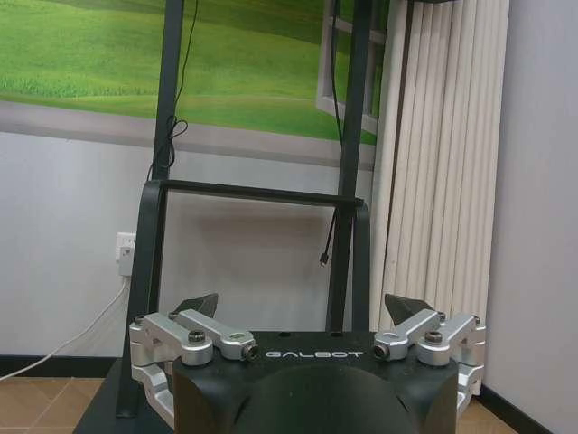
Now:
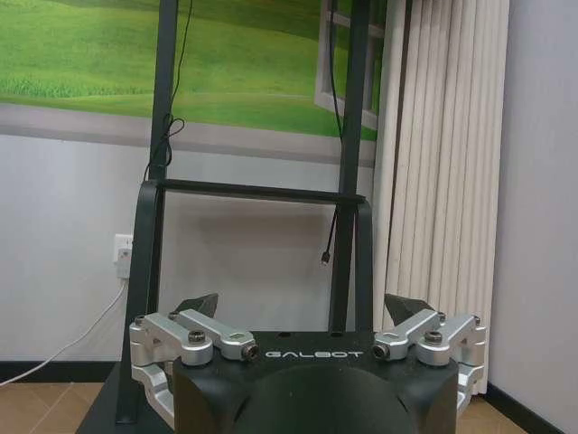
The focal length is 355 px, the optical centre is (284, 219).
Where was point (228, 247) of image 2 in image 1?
[228, 247]
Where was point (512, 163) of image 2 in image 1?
[509, 169]
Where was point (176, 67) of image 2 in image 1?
[180, 69]
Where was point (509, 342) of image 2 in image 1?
[503, 344]
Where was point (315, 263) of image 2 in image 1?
[314, 264]
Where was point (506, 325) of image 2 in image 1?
[500, 328]
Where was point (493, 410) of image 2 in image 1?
[486, 411]
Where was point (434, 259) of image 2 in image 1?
[431, 262]
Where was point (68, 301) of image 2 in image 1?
[70, 297]
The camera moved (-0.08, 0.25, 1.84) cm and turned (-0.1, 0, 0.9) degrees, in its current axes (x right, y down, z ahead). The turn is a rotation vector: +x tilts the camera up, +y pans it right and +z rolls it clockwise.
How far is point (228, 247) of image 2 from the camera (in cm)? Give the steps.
In image 1: (228, 247)
Lens distortion: small
Without the rotation = (228, 247) rotated by (0.1, 0, -0.9) degrees = (228, 247)
Shift in x = 228 - 228 = 0 px, too small to triangulate
Depth by eye: about 107.1 cm
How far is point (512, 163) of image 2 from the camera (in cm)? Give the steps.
In image 1: (509, 169)
Lens distortion: small
Without the rotation = (509, 169) rotated by (0.1, 0, -0.9) degrees = (508, 165)
Shift in x = 508 - 512 = -4 px, too small to triangulate
Depth by eye: about 103.4 cm
